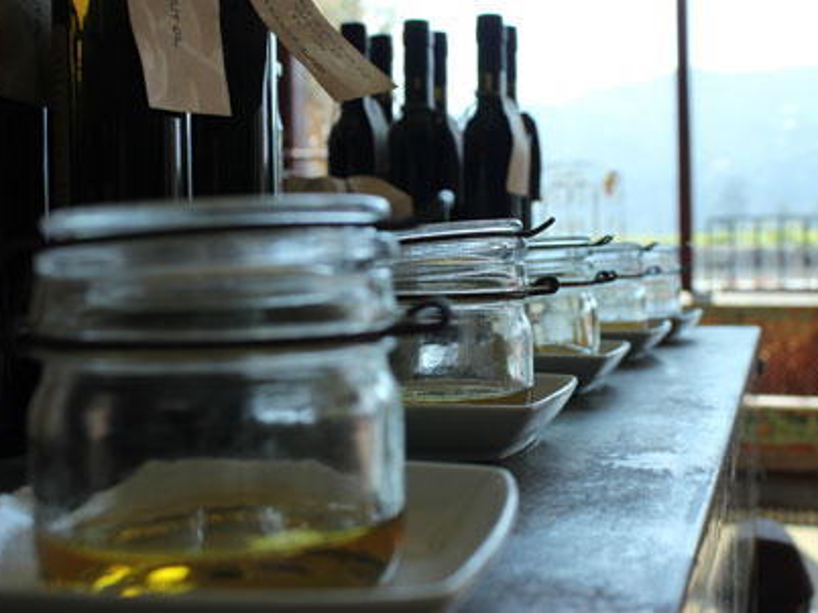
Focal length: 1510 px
sensor-to-surface at (29, 184) distance (centimeters) = 89.3
farthest of the surface at (169, 261) and the surface at (82, 23) = surface at (82, 23)
the surface at (82, 23) / the white ceramic dish at (485, 422) distance (centimeters) = 32.9
viewer distance to the white ceramic dish at (485, 422) (centimeters) = 80.0
the surface at (477, 381) distance to camera (centimeters) = 89.6
distance the surface at (477, 381) to the surface at (29, 184) (centimeters) = 28.9
